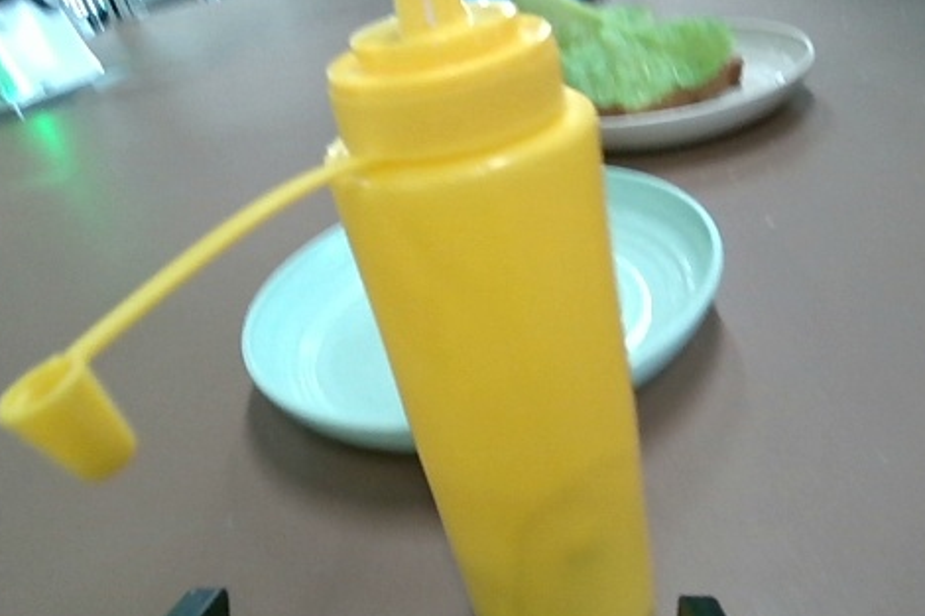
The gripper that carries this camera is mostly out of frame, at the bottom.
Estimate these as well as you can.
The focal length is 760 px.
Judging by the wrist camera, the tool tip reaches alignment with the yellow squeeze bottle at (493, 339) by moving up.
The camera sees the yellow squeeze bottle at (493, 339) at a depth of 12.5 centimeters.
